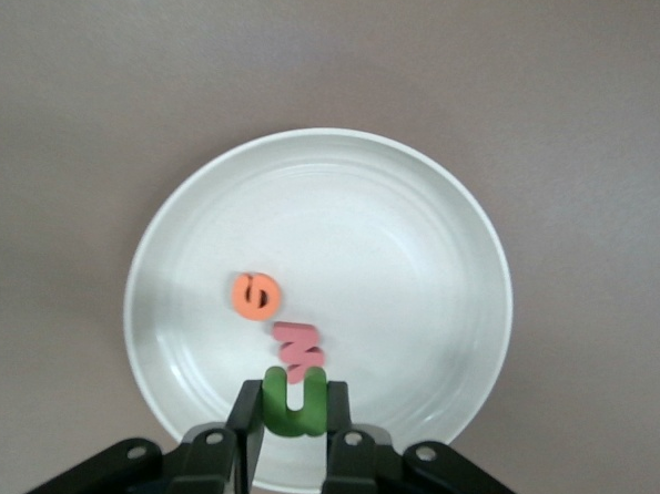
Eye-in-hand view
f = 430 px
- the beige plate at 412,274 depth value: 0.24 metres.
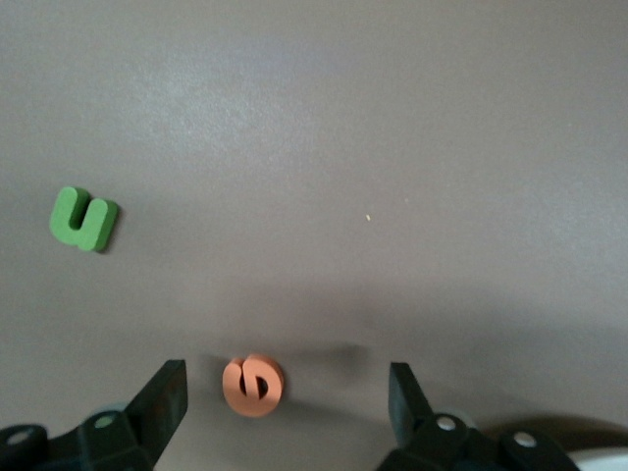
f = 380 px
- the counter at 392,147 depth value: 0.16 metres.
